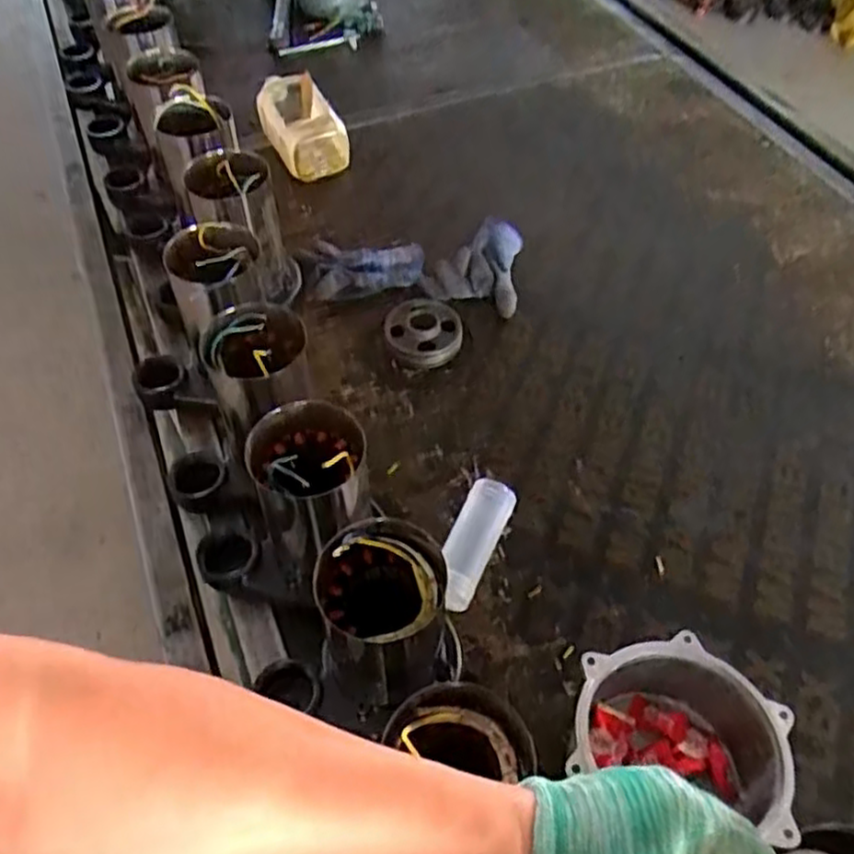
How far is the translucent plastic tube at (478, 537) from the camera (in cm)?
69.8
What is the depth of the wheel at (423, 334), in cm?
85.4
